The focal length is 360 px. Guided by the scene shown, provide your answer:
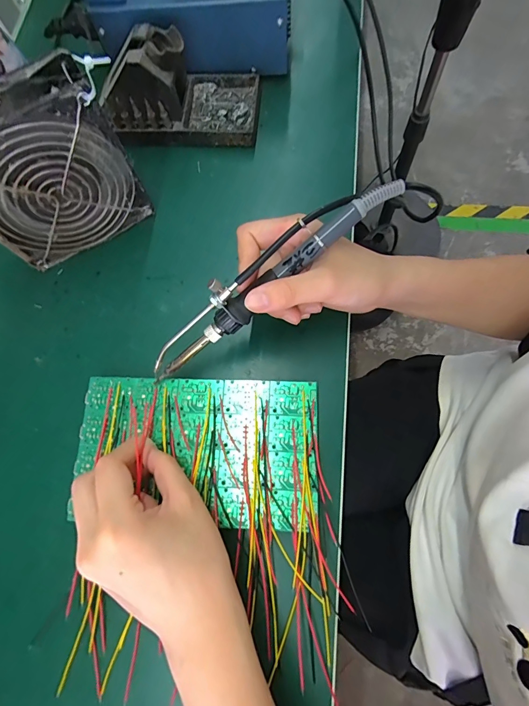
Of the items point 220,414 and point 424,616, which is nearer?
point 220,414

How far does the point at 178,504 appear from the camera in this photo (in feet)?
0.699

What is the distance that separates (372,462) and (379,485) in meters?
0.024

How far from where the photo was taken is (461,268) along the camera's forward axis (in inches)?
11.39

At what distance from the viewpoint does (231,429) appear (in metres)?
0.261

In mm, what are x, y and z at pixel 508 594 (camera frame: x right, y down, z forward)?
(144, 142, 209)

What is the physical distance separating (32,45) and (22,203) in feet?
1.143

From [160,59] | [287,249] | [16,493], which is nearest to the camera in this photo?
[287,249]

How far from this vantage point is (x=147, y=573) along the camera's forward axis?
0.185 m

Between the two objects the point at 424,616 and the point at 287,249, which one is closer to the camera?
the point at 287,249

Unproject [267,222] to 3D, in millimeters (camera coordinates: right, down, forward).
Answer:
(2, -89, 242)

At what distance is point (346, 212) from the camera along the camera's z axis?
0.223 metres

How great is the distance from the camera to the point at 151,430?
10.32 inches

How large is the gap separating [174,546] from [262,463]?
8.0cm

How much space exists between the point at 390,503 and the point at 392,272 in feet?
0.808

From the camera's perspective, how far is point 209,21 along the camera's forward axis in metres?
0.320

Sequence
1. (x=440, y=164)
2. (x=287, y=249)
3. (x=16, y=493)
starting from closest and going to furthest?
1. (x=287, y=249)
2. (x=16, y=493)
3. (x=440, y=164)

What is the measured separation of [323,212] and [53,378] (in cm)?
24.9

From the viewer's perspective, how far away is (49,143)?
23.5cm

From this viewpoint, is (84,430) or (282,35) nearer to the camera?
(84,430)

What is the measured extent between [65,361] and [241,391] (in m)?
0.154

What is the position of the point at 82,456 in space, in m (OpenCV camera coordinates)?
(-0.133, 0.075, 0.260)

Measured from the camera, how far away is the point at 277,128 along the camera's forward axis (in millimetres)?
354
